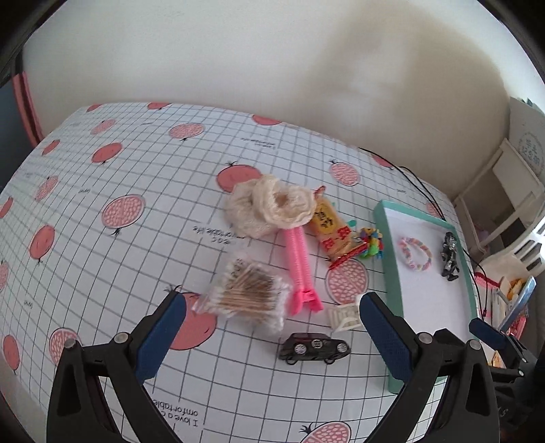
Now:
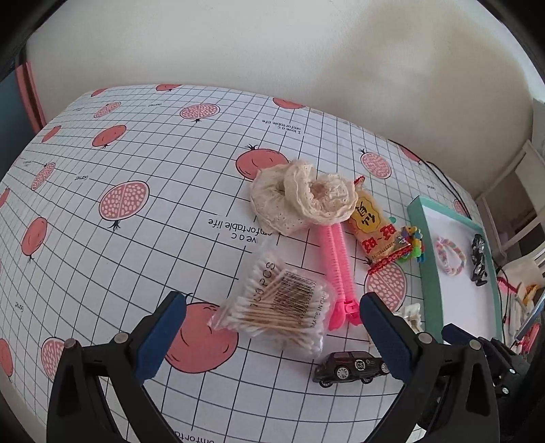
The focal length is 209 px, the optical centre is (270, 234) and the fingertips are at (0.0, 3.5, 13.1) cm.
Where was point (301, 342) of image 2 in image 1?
[265, 322]
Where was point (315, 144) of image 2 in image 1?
[287, 158]
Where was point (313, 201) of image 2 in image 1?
[277, 209]
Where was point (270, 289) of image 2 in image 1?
[240, 279]
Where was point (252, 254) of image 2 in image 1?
[227, 254]
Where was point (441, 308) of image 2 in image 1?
[401, 300]
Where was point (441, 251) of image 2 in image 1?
[405, 249]
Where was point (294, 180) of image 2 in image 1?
[259, 193]
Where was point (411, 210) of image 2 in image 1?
[376, 213]
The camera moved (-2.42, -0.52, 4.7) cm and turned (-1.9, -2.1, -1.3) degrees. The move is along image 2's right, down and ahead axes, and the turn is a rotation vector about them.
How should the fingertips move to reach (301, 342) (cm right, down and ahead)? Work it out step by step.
Match in image 1: (265, 322)
Lens distortion: too large to triangulate
Estimated depth ≈ 15.4 cm
Right of the camera ≈ 2.6 cm
Down from the camera ≈ 8.9 cm
Offset = (right, down, depth) − fingertips = (2.6, 8.9, 15.4) − (0.0, 3.5, 13.1) = (2.6, 5.4, 2.3) cm
Is that point where the fingertips would close? no
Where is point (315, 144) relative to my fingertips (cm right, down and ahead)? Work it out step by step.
Match in image 1: (287, 158)
Lens distortion: too large to triangulate
Estimated depth ≈ 30.1 cm
Right of the camera ≈ 7.0 cm
Down from the camera ≈ -14.0 cm
Offset = (right, down, depth) − fingertips = (7.0, -14.0, 30.1) − (0.0, 3.5, 13.1) = (7.0, -17.5, 17.0) cm
Is that point where the fingertips would close? no
